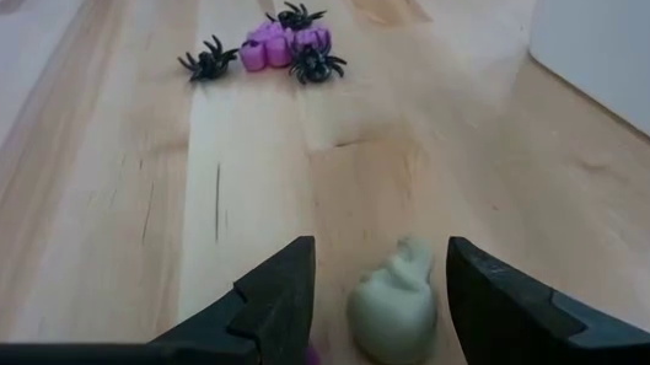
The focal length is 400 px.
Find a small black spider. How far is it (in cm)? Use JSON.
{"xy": [312, 65], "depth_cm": 19.0}
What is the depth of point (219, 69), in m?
0.191
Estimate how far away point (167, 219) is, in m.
0.133
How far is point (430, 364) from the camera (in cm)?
9.9
